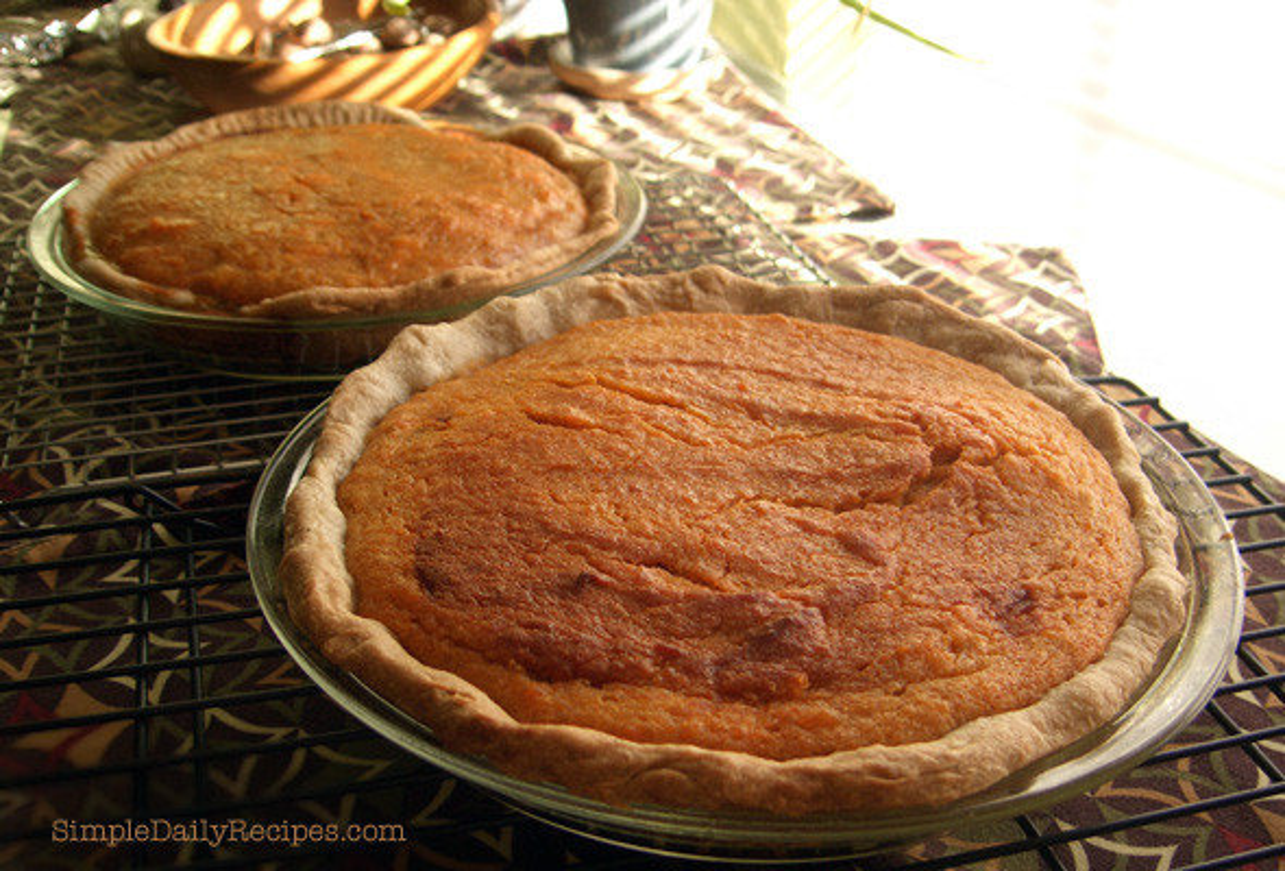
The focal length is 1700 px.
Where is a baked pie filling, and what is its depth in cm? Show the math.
Position in the image: (741, 551)
Edge pixels: (297, 519), (1179, 578)
Size in pixels = √((1179 − 297)² + (578 − 519)²) = 884 px
Real size ≈ 23.9 cm
Distance = focal length × real size / size in pixels = 1700 × 23.9 / 884 = 46.0 cm
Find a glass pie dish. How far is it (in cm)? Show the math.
Position in the image: (822, 830)
Edge pixels: (334, 700), (1222, 673)
Size in pixels = √((1222 − 334)² + (700 − 673)²) = 888 px
Real size ≈ 21.0 cm
Distance = focal length × real size / size in pixels = 1700 × 21.0 / 888 = 40.2 cm
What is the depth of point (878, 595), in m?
0.44
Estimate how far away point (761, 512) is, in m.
0.47
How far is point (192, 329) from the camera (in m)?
0.60
